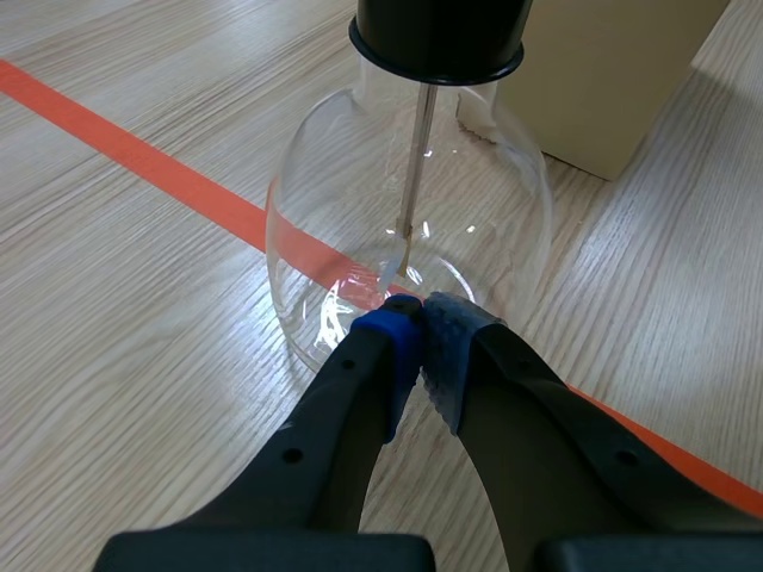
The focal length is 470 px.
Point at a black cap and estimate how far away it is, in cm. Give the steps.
Pixel: (444, 42)
Endpoints: (353, 42), (520, 42)
Apparent size = 520 − 353 = 167 px
True size ≈ 3.6 cm
Depth = focal length × true size / apparent size = 470 × 3.6 / 167 = 10.1 cm
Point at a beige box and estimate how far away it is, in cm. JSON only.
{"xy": [605, 62], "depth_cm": 22.0}
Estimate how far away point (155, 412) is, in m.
0.17
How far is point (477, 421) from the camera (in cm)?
10.1
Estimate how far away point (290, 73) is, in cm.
30.0
